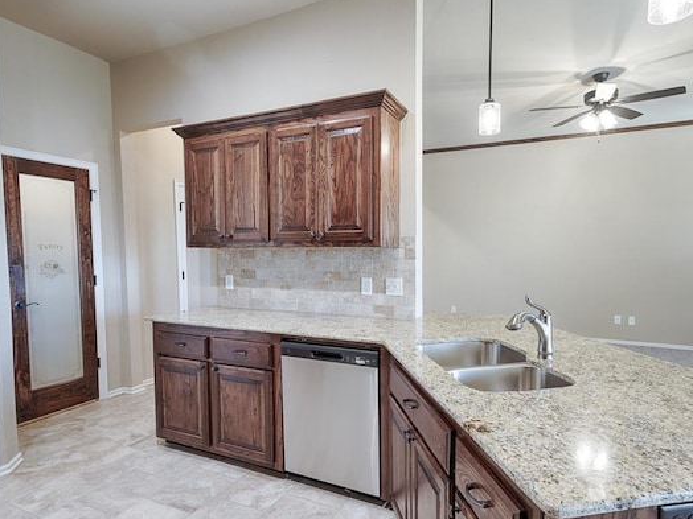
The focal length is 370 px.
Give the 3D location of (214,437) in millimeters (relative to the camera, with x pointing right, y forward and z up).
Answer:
(-854, 2537, -1175)

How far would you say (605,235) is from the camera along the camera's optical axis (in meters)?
5.03

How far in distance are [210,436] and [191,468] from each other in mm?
232

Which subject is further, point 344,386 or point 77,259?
point 77,259

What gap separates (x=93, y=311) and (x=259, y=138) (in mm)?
2487

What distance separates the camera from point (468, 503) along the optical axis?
106 centimetres

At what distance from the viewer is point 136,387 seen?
395 cm

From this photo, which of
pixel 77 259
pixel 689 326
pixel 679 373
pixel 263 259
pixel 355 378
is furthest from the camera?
pixel 689 326

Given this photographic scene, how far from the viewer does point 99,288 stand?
12.2ft

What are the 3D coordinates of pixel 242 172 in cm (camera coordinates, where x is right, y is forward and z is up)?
(-72, 267, 62)

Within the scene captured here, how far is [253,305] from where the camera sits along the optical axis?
10.2 feet

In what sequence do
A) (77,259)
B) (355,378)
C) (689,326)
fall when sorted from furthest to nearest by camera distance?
(689,326) > (77,259) > (355,378)

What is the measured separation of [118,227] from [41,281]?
2.51ft

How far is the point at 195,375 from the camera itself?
258cm

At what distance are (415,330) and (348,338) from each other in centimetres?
41

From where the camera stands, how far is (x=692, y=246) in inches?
182

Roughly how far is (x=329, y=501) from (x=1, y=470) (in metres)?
2.12

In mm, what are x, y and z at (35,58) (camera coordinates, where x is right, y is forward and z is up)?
(-2622, 3326, 1709)

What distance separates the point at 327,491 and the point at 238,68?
3.17 meters

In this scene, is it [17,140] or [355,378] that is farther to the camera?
[17,140]

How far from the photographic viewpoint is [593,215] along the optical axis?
5.07 m

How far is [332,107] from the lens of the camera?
7.60 feet

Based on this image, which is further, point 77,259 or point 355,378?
point 77,259
